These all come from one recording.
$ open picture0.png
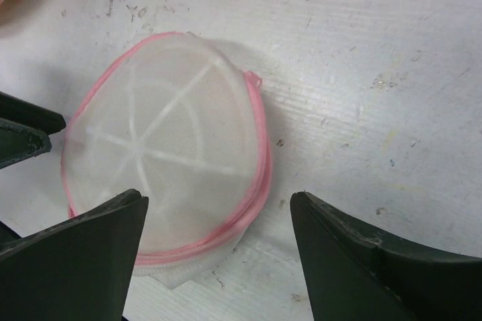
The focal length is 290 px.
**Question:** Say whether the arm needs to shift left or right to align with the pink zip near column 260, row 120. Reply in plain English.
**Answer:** Relative to my fingers, the pink zip near column 260, row 120 is on my right.

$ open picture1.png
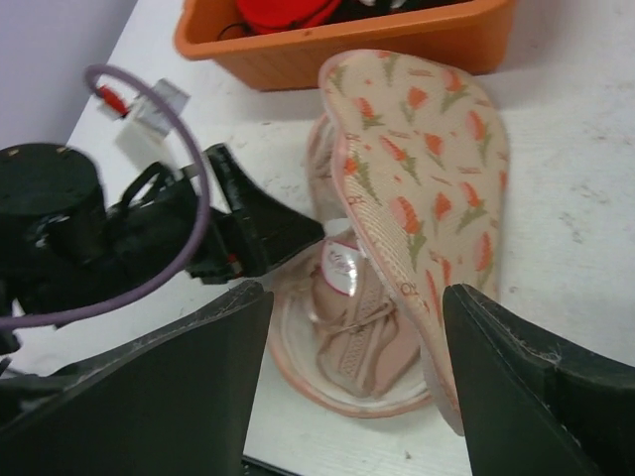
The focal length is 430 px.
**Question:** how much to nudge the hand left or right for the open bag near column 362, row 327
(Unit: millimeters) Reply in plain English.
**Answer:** Measured left/right from the fingertips, the open bag near column 362, row 327 sits 3 mm to the right.

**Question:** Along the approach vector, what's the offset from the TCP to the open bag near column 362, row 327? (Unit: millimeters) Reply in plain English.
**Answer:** The approach depth from the fingertips to the open bag near column 362, row 327 is about 83 mm.

